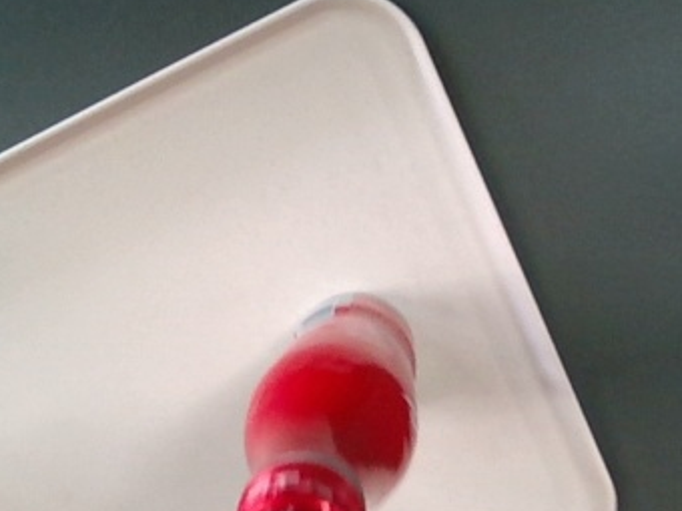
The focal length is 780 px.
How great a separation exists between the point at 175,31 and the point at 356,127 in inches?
3.24

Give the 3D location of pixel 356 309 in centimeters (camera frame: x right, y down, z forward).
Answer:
(0.6, 2.1, 29.7)

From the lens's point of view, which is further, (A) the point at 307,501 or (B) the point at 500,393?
(B) the point at 500,393

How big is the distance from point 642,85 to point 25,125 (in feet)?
0.827

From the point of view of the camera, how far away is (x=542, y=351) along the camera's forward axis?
1.053ft

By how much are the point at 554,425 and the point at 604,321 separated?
49mm

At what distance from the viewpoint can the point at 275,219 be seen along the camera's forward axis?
32.4cm

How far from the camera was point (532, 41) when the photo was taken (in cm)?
31.5

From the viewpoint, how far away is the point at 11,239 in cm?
33.2

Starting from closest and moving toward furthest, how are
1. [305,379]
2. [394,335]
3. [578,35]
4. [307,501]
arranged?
[307,501] < [305,379] < [394,335] < [578,35]

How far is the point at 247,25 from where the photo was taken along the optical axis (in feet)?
1.056

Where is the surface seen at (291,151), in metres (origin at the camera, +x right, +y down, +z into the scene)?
(-0.020, -0.042, 0.322)

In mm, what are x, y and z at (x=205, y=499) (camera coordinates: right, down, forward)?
(-60, 109, 334)

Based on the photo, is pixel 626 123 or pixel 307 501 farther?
pixel 626 123

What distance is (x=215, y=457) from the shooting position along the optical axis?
1.091ft

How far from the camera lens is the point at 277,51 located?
32.1cm

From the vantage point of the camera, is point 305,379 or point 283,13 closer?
point 305,379

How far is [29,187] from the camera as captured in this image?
33.0 centimetres

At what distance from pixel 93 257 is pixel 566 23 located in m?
0.215

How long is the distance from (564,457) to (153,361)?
7.16 inches

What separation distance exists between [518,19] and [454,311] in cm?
11.9

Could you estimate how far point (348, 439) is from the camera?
192 millimetres

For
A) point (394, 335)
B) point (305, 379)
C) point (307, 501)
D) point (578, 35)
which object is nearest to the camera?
point (307, 501)
